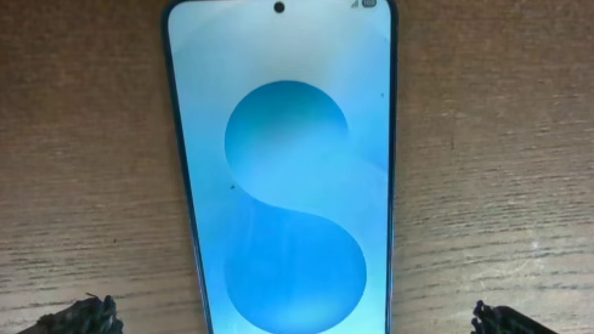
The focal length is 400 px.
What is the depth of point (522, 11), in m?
0.139
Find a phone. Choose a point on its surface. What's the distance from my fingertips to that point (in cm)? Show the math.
Where the fingertips would meet: pixel (301, 324), depth ≈ 9.5 cm
Phone: pixel (282, 57), depth ≈ 12.9 cm
Forward = object depth - fingertip depth = 12.9 - 9.5 = 3.4 cm
Right of the fingertips ≈ -0.7 cm
Down from the fingertips ≈ -7.5 cm
Total distance = √(forward² + right² + down²) = √(3.4² + (-0.7)² + (-7.5)²) = 8.3 cm
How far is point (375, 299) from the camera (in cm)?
16.2
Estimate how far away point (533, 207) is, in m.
0.163
